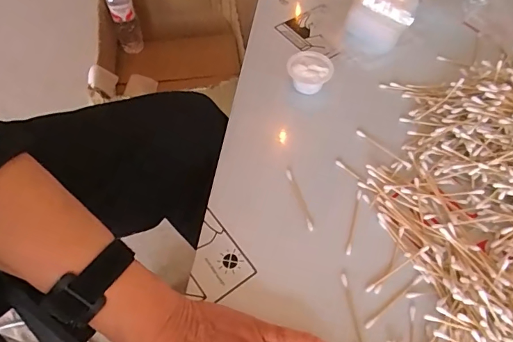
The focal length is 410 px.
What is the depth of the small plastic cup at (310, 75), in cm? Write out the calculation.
Endpoints: (286, 70), (334, 70)
Real span ≈ 5.8 cm
Apparent span = 334 - 286 = 48 px
Distance from the camera = focal length × real span / apparent span = 410 × 5.8 / 48 = 49.5 cm
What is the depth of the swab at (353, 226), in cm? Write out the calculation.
Endpoints: (359, 190), (347, 256)
Real span ≈ 6.6 cm
Apparent span = √((359 - 347)² + (256 - 190)²) = 67 px
Distance from the camera = focal length × real span / apparent span = 410 × 6.6 / 67 = 40.4 cm
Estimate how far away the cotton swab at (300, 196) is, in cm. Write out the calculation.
Endpoints: (287, 168), (312, 231)
Real span ≈ 6.9 cm
Apparent span = √((312 - 287)² + (231 - 168)²) = 68 px
Distance from the camera = focal length × real span / apparent span = 410 × 6.9 / 68 = 41.6 cm
